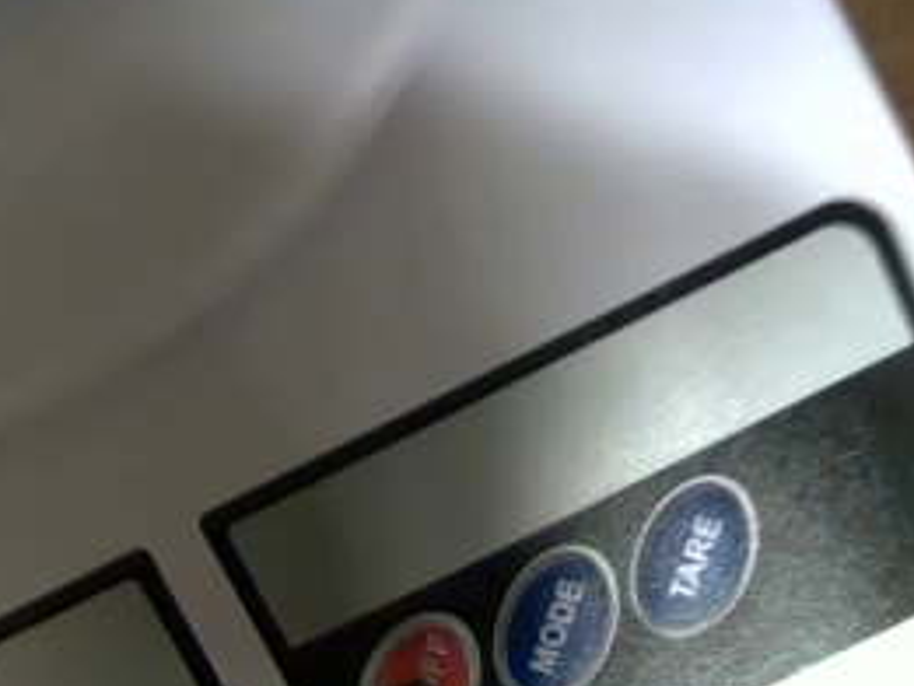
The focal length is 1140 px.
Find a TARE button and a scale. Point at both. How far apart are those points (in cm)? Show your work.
TARE button: pixel (695, 547), depth ≈ 10.6 cm
Scale: pixel (555, 439), depth ≈ 10.5 cm
Difference across the image ≈ 1.7 cm
Depth difference = 10.6 − 10.5 = 0.1 cm
Total distance = √(difference across the image² + depth difference²) = √(1.7² + 0.1²) = 1.7 cm
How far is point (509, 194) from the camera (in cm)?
10.3
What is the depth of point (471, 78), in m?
0.102
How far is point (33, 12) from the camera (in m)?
0.094
